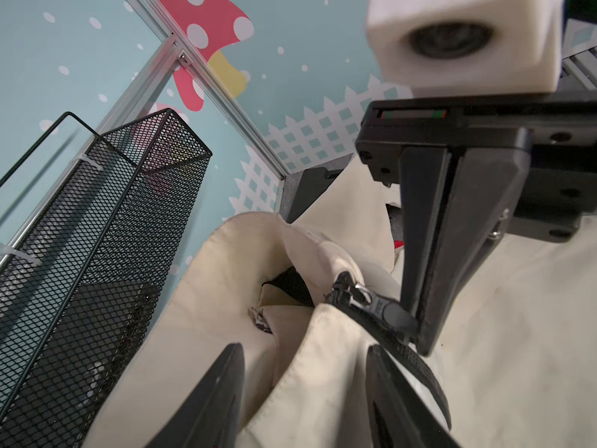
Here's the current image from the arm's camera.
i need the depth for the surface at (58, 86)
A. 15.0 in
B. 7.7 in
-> A
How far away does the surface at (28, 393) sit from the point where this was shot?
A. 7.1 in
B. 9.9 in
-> A
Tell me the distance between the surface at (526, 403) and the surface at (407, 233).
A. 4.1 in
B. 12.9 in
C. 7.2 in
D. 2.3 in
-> B
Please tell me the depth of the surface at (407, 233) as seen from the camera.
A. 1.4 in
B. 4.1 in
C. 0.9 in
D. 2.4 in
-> B
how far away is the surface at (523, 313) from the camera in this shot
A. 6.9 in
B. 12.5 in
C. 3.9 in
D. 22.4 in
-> B
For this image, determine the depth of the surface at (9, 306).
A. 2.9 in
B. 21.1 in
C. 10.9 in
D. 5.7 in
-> C
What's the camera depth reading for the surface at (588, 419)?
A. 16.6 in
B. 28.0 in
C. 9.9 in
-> C
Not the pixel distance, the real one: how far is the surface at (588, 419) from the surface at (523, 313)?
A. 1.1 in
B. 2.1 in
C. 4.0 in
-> C
